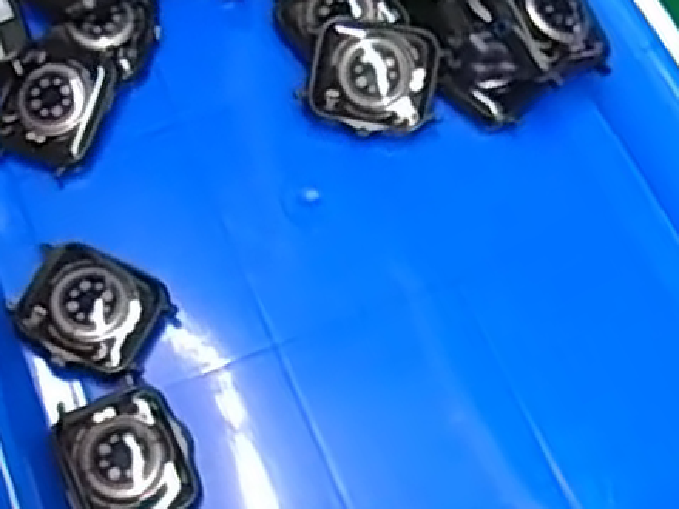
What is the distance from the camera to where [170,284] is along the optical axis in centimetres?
36.5

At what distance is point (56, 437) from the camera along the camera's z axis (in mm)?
334

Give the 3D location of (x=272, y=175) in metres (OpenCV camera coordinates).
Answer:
(-0.024, -0.027, 0.384)

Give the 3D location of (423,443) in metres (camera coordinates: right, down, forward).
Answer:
(0.024, 0.058, 0.355)

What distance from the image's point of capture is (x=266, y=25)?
1.340 feet

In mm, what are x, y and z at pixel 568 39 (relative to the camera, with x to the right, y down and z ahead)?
(73, -71, 382)

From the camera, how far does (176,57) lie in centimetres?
40.4

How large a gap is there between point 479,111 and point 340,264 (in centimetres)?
7.2

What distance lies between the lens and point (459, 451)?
35.6 cm

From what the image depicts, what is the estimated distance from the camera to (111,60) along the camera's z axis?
0.386m

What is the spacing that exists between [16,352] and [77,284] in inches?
1.20

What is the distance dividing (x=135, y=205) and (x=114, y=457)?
0.299 ft

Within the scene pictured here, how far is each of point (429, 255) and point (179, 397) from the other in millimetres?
97

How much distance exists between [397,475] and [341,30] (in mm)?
147

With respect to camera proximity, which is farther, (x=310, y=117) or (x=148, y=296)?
(x=310, y=117)

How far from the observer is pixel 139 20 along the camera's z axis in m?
0.395

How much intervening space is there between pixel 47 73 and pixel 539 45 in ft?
0.532

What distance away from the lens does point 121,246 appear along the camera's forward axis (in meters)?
0.369

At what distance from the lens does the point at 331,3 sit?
1.299ft
